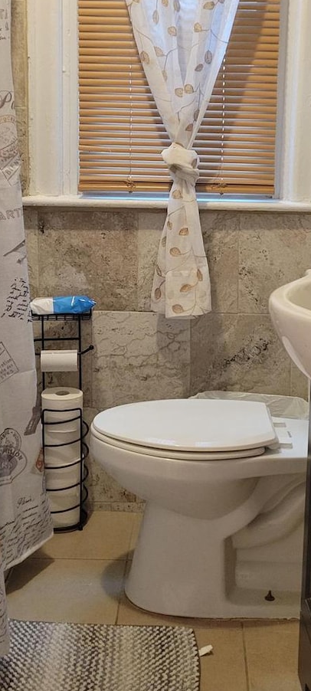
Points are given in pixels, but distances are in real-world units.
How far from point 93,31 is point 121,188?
47cm

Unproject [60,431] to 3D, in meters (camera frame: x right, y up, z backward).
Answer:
(-0.28, -0.25, -2.48)

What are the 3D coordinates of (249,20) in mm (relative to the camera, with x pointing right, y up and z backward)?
(276, 959, -2401)

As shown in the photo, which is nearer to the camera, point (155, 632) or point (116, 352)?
point (155, 632)

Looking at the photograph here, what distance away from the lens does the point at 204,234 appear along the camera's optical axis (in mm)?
2501

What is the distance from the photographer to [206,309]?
244cm

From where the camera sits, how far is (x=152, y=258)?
8.34 ft

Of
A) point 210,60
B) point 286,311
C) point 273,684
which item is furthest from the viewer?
point 210,60

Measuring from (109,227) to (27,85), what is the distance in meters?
0.49

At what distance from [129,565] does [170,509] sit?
39cm

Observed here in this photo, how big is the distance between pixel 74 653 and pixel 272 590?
1.72 ft

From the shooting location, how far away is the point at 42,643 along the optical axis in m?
2.02

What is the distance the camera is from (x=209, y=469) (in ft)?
6.36

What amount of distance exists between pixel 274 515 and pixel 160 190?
3.36 ft

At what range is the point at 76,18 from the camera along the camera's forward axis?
95.9 inches

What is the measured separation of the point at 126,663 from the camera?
1.95 m

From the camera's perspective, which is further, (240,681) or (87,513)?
(87,513)

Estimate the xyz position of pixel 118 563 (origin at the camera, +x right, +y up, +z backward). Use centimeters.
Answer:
(-10, -60, -238)

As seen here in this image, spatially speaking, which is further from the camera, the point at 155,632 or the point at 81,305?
the point at 81,305

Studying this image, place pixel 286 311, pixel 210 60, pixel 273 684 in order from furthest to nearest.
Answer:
pixel 210 60, pixel 273 684, pixel 286 311

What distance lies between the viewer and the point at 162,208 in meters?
2.48

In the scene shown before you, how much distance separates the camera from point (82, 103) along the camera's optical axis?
8.17 feet

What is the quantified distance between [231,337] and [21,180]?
0.81 metres
